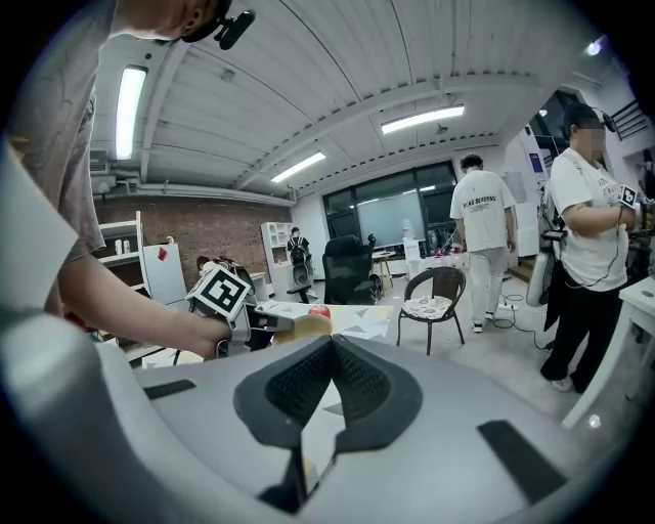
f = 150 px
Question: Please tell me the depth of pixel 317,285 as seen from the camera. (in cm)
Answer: I'd estimate 428.7 centimetres.

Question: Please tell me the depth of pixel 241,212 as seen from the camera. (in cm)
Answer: I'd estimate 330.4 centimetres.

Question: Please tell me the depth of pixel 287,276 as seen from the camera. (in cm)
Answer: I'd estimate 363.8 centimetres.

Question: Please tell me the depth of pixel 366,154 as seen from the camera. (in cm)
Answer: I'd estimate 302.0 centimetres.

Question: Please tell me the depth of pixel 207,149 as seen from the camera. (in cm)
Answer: I'd estimate 178.4 centimetres.

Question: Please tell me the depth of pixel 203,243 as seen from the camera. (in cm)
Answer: I'd estimate 253.7 centimetres.

